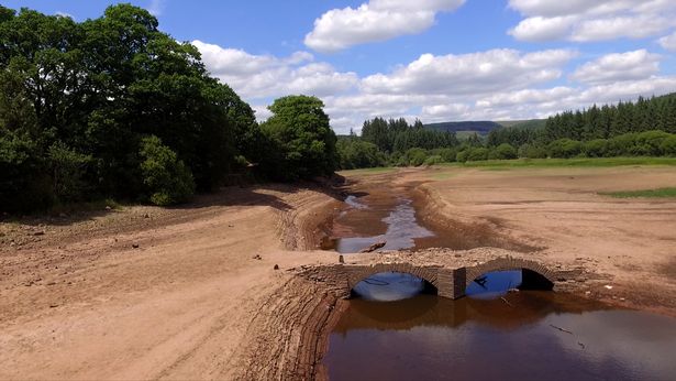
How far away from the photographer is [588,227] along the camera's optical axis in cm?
3216

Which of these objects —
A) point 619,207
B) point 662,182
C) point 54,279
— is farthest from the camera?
point 662,182

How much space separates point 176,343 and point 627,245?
81.0 ft

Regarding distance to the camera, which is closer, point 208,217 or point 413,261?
point 413,261

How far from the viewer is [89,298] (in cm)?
1596

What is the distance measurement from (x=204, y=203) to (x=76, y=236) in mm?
15423

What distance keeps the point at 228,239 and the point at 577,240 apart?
20.3 metres

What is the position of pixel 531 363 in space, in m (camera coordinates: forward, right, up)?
(15.31, 6.04, -5.41)

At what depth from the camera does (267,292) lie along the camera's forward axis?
1811 centimetres

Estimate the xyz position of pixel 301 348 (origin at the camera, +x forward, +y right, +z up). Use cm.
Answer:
(1576, -117, -507)

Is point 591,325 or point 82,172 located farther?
point 82,172

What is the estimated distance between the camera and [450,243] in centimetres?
3359

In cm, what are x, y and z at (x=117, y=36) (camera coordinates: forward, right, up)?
(3469, -1563, 1085)

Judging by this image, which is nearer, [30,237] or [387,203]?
[30,237]

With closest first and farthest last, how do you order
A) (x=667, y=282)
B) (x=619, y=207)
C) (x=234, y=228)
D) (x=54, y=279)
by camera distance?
1. (x=54, y=279)
2. (x=667, y=282)
3. (x=234, y=228)
4. (x=619, y=207)

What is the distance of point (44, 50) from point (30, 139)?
7.68 meters

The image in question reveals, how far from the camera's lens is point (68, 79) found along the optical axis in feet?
103

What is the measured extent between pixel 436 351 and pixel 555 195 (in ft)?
127

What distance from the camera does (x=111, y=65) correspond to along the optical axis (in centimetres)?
3459

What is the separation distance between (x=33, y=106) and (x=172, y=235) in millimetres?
13216

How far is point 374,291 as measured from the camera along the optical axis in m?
23.1

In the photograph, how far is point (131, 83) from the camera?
35781 millimetres

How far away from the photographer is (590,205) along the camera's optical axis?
133ft
